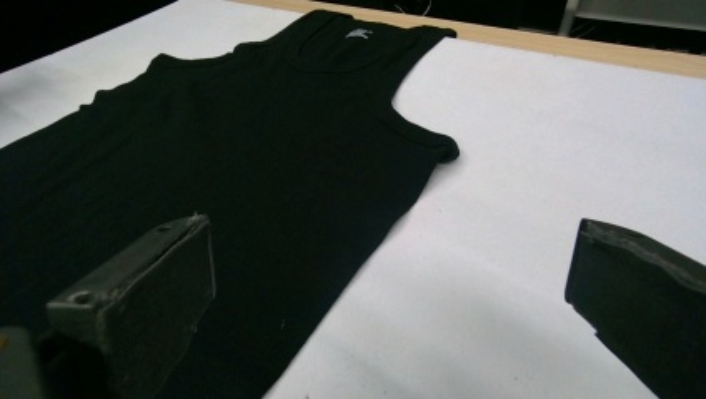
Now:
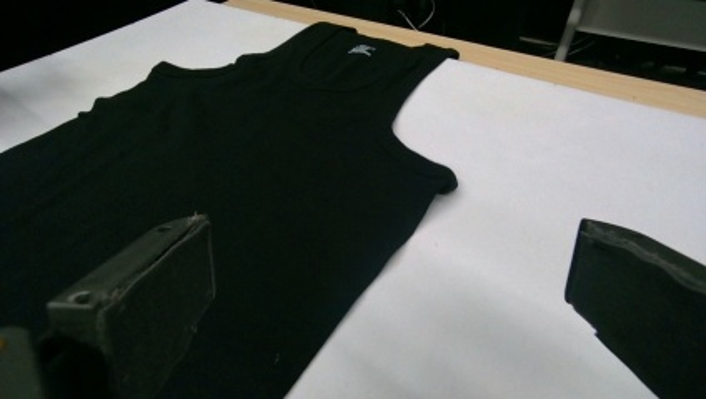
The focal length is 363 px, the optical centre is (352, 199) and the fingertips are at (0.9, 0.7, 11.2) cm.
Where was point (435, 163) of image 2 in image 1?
[436, 133]
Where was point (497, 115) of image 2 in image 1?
[497, 86]
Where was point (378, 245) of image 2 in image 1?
[381, 213]
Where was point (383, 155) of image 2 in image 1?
[383, 129]
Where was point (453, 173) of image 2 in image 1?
[455, 142]
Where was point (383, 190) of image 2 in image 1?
[384, 161]
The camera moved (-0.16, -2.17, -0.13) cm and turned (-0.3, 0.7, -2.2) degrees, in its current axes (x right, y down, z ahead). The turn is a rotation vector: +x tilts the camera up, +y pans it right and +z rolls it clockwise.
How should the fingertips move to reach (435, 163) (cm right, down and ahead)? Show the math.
Same point in image 1: (436, 133)
Lens distortion: small
Without the rotation = (436, 133) rotated by (0.3, -0.7, 2.2) degrees = (434, 134)
Parallax in y = 134 − 163 = -29 px
Pixels from centre = 134 − 199 = -65 px
Depth = (focal length × move down − pixels from centre × move ahead) ÷ parallax = (363 × (-2.17) − (-65) × (-0.13)) ÷ (-29) = (-787.71 − 8.45) ÷ (-29) = -796.16 ÷ (-29) = 27.5 cm
Right of the camera = (x − centre x) × depth ÷ focal length = (435 − 352) × 27.5 ÷ 363 = 6.3 cm
Down from the camera = (y − centre y) × depth ÷ focal length = (163 − 199) × 27.5 ÷ 363 = -2.7 cm
Offset = (right, down, depth) − fingertips = (6.3, -2.7, 27.5) − (0.9, 0.7, 11.2) = (5.4, -3.4, 16.3) cm
Would closing now pinch that exact spot? no
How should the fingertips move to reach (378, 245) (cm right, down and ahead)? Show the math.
Same point in image 1: (381, 213)
Lens distortion: small
Without the rotation = (381, 213) rotated by (0.3, -0.7, 2.2) degrees = (376, 212)
Parallax in y = 212 − 245 = -33 px
Pixels from centre = 212 − 199 = 13 px
Depth = (focal length × move down − pixels from centre × move ahead) ÷ parallax = (363 × (-2.17) − 13 × (-0.13)) ÷ (-33) = (-787.71 − (-1.69)) ÷ (-33) = -786.02 ÷ (-33) = 23.8 cm
Right of the camera = (x − centre x) × depth ÷ focal length = (378 − 352) × 23.8 ÷ 363 = 1.7 cm
Down from the camera = (y − centre y) × depth ÷ focal length = (245 − 199) × 23.8 ÷ 363 = 3.0 cm
Offset = (right, down, depth) − fingertips = (1.7, 3.0, 23.8) − (0.9, 0.7, 11.2) = (0.8, 2.3, 12.6) cm
Would closing now pinch that exact spot? no
